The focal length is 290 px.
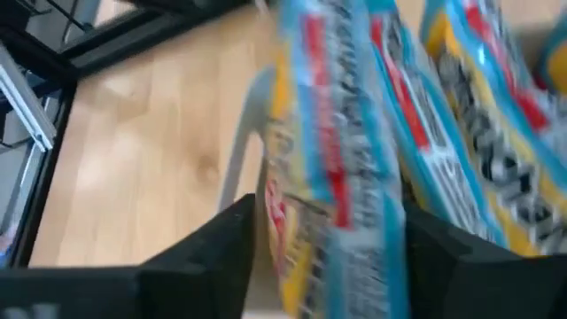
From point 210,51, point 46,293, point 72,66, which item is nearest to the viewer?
point 46,293

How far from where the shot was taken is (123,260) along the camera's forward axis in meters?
0.250

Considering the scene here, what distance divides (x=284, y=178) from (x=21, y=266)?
35.1 cm

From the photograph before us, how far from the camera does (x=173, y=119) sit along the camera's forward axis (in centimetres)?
30.0

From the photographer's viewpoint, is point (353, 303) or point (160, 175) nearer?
point (353, 303)

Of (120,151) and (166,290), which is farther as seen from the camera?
(120,151)

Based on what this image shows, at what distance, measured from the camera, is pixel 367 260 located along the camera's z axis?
74mm

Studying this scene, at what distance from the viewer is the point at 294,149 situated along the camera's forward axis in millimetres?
87

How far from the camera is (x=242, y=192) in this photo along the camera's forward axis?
0.773 feet

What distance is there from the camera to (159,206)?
260 mm

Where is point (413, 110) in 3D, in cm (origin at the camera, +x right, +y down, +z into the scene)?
(4.5, -1.7, 10.0)

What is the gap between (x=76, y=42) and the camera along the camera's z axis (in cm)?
40.1

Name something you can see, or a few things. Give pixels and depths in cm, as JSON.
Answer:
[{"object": "upright packet", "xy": [309, 221], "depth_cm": 8.0}]

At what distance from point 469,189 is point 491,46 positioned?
0.173 ft

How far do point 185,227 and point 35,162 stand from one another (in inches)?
10.13

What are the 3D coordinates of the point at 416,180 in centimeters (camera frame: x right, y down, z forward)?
(4.4, 0.7, 9.5)

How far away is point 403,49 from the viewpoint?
0.108m

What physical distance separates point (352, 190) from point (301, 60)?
0.045 m
